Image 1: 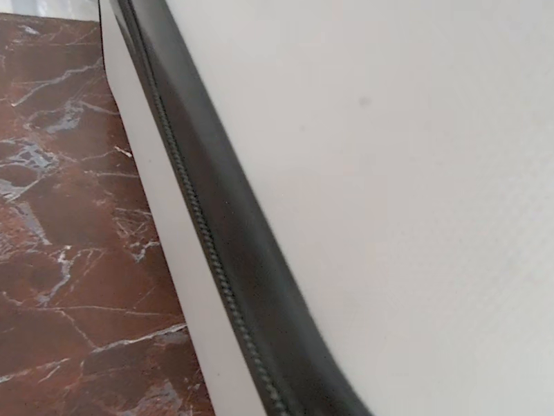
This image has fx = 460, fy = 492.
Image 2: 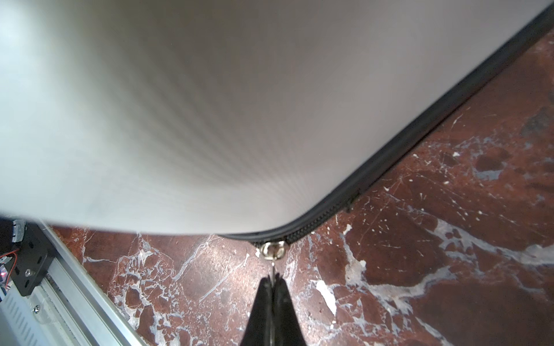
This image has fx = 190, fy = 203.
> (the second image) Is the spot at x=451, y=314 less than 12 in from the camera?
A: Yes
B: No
A
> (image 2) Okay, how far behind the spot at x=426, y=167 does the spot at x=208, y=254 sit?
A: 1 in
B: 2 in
B
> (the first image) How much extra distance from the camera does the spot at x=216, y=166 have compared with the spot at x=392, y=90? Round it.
1 in
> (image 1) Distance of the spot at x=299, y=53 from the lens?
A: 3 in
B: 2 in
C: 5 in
A
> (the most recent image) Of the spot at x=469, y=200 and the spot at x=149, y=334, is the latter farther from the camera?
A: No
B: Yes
B
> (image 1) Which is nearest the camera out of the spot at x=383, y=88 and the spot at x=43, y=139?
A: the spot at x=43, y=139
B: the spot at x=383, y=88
B
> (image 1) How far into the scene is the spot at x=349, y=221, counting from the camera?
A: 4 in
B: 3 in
B
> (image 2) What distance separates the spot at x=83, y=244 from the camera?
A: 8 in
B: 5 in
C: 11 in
C
